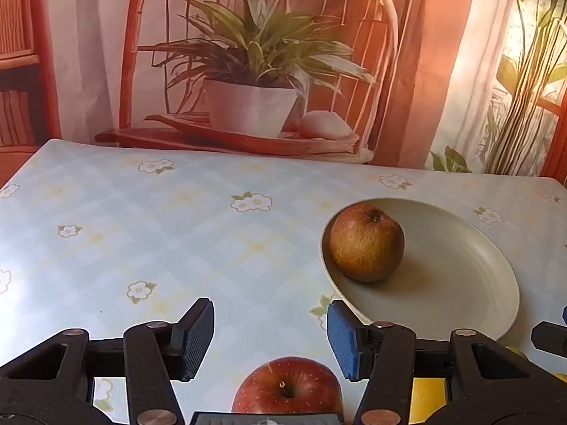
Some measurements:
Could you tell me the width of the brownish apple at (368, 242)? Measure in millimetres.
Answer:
66
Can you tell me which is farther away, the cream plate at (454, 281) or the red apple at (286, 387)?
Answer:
cream plate
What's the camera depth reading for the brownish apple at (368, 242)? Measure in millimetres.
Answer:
294
